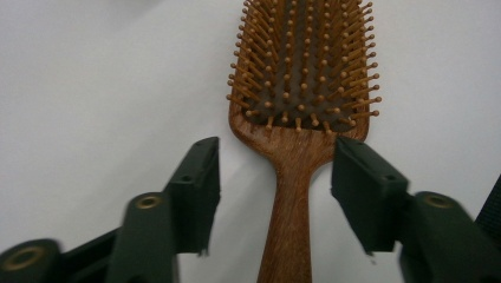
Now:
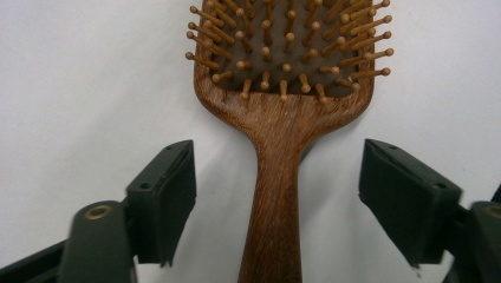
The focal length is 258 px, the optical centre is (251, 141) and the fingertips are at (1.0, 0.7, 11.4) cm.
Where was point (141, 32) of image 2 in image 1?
[187, 80]
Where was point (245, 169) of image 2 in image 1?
[265, 187]
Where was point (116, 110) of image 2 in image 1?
[163, 137]
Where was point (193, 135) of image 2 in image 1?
[223, 158]
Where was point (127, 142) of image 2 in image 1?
[170, 162]
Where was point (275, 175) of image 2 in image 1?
[290, 190]
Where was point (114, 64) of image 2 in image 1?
[165, 102]
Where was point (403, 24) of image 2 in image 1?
[392, 80]
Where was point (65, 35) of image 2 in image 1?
[130, 80]
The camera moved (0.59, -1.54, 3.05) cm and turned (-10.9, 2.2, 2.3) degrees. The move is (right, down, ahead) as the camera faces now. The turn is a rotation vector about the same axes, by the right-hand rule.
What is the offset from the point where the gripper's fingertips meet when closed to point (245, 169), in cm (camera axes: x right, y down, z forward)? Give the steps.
Match in image 1: (265, 187)
Lens distortion: small
Without the rotation = (265, 187) rotated by (10.9, -2.2, -2.3) degrees = (256, 137)
Disparity in y = 137 − 169 = -32 px
Pixels from centre = 137 − 141 = -4 px
Depth = (focal length × move down − pixels from centre × move ahead) ÷ disparity = (258 × (-1.54) − (-4) × 3.05) ÷ (-32) = (-397.32 − (-12.2)) ÷ (-32) = -385.12 ÷ (-32) = 12.0 cm
Right of the camera = (x − centre x) × depth ÷ focal length = (245 − 251) × 12.0 ÷ 258 = -0.3 cm
Down from the camera = (y − centre y) × depth ÷ focal length = (169 − 141) × 12.0 ÷ 258 = 1.3 cm
From the fingertips = (right, down, depth) − fingertips = (-0.3, 1.3, 12.0) − (1.0, 0.7, 11.4) = (-1.3, 0.6, 0.6) cm
Between the fingers? yes
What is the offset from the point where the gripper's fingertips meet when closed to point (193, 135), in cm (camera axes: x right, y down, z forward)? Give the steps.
Match in image 1: (223, 158)
Lens distortion: small
Without the rotation = (223, 158) rotated by (10.9, -2.2, -2.3) degrees = (212, 110)
Disparity in y = 110 − 135 = -25 px
Pixels from centre = 110 − 141 = -31 px
Depth = (focal length × move down − pixels from centre × move ahead) ÷ disparity = (258 × (-1.54) − (-31) × 3.05) ÷ (-25) = (-397.32 − (-94.55)) ÷ (-25) = -302.77 ÷ (-25) = 12.1 cm
Right of the camera = (x − centre x) × depth ÷ focal length = (193 − 251) × 12.1 ÷ 258 = -2.7 cm
Down from the camera = (y − centre y) × depth ÷ focal length = (135 − 141) × 12.1 ÷ 258 = -0.3 cm
From the fingertips = (right, down, depth) − fingertips = (-2.7, -0.3, 12.1) − (1.0, 0.7, 11.4) = (-3.7, -1.0, 0.7) cm
Between the fingers? maybe
